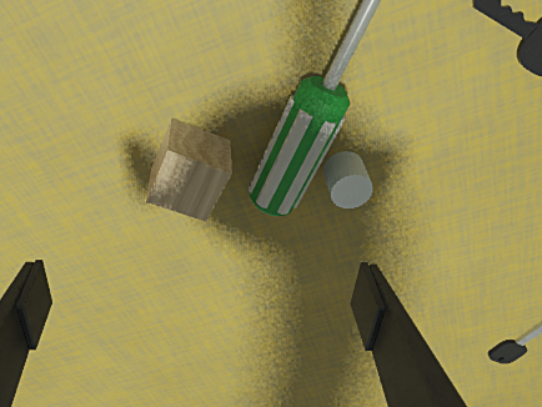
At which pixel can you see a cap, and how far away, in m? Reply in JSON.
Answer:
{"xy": [347, 180], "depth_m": 0.238}

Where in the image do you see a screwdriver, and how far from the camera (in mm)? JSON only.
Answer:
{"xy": [314, 115], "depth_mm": 213}

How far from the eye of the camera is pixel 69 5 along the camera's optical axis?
0.650 ft

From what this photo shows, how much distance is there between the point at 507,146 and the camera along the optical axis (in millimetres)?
260

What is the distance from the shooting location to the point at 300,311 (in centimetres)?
32.2

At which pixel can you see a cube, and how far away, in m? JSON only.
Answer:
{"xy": [190, 171], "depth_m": 0.215}

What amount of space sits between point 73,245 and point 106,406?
0.17 meters

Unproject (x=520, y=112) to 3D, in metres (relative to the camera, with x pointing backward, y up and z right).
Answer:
(-0.249, 0.041, 0.114)

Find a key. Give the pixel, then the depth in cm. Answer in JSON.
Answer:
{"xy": [540, 35], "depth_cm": 22.4}

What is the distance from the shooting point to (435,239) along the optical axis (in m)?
0.29

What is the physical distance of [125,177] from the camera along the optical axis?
249mm

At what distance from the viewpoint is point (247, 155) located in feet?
0.81

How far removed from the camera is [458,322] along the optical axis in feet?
1.12

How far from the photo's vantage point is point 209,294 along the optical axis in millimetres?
305

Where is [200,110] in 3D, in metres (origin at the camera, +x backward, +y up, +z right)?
(-0.231, 0.042, -0.032)
